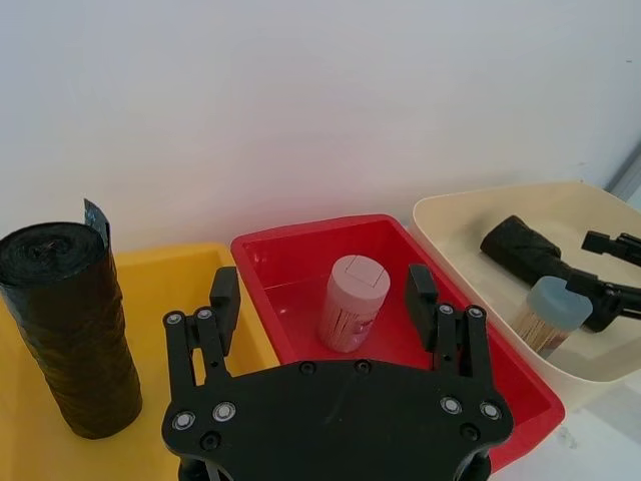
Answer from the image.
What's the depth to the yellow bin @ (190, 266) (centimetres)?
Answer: 33.3
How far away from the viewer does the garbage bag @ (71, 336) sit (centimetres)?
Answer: 19.3
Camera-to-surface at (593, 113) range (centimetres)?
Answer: 57.3
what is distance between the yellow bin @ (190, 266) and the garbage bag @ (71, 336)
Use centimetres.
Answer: 14.3
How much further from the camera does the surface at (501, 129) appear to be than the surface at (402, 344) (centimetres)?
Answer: 12.7
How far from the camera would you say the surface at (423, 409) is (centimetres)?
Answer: 10.5
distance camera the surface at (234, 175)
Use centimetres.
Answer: 36.5
